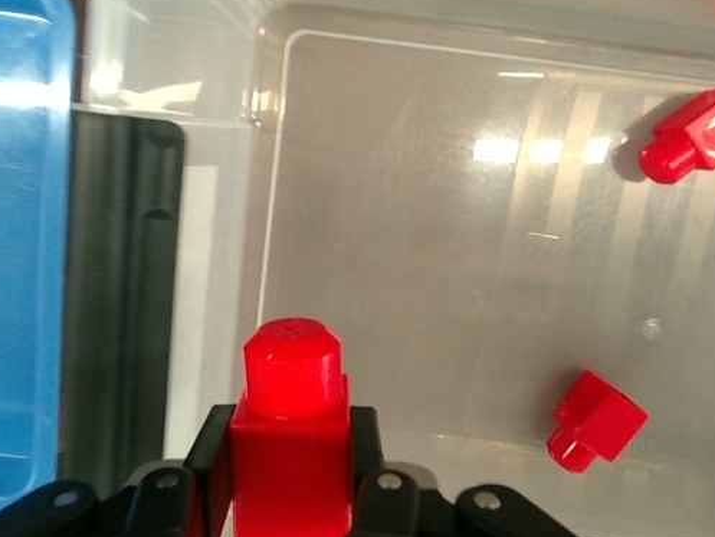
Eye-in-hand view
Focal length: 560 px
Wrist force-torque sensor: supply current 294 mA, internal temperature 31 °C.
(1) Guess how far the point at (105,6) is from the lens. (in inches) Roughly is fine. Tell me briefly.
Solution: Approximately 6 inches.
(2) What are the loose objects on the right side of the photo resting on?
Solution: They are resting on the bottom of a clear plastic bin.
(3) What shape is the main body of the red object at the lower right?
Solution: Roughly a cube
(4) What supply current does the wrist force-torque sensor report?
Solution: The wrist force-torque sensor reports a supply current of 294 mA.
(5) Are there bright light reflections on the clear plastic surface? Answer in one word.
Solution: Yes
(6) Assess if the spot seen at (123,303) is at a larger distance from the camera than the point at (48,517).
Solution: yes
